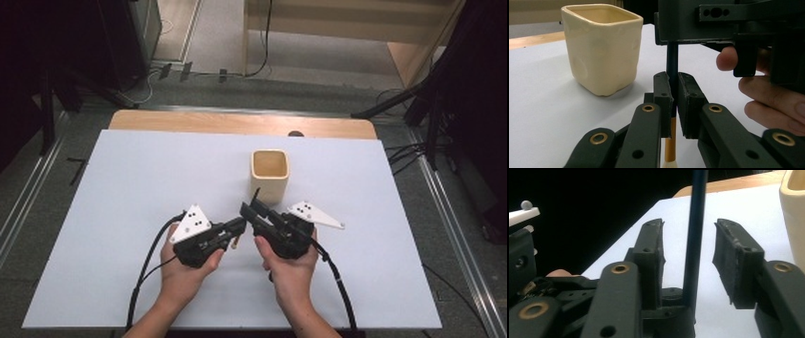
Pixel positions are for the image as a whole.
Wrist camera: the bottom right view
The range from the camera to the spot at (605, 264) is 46.2 cm.
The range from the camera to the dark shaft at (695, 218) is 8.7 cm.
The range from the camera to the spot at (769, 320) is 7.2 cm.
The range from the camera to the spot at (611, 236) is 124.7 cm.
